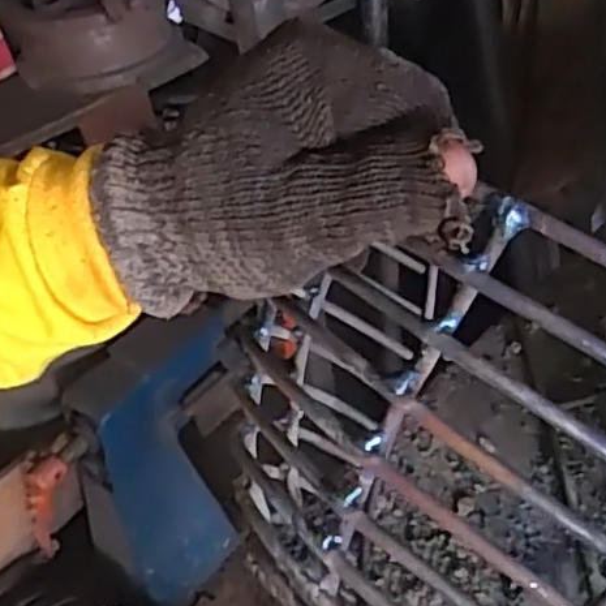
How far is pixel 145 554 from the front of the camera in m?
1.305

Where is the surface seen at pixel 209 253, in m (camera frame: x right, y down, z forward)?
(-0.029, -0.016, 0.257)

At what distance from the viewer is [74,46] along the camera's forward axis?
103.9 cm

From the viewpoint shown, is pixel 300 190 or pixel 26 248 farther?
pixel 26 248

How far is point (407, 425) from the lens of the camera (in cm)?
44.7

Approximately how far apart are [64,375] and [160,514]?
0.254m

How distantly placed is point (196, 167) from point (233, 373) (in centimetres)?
100.8

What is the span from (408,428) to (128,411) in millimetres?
753

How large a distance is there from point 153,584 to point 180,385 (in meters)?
0.366

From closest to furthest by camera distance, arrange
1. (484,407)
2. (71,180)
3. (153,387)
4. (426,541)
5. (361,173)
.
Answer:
(361,173) → (71,180) → (426,541) → (484,407) → (153,387)

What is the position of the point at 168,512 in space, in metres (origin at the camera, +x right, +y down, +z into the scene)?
(-0.200, 0.312, 1.274)

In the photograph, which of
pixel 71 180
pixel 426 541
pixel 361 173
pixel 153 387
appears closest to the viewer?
pixel 361 173

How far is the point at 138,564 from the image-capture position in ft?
4.324

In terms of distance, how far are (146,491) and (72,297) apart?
3.250 ft

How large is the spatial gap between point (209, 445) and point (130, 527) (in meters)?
0.392

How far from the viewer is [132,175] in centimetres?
27.3

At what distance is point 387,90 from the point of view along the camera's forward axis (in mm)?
235

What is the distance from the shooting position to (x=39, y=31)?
1.029 meters

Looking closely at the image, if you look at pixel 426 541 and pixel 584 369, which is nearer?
pixel 426 541

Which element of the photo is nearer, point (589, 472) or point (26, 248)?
point (26, 248)

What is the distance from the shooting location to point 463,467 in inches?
16.95

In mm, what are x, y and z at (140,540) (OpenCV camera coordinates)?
(-245, 355, 1292)

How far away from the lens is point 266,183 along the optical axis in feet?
0.781
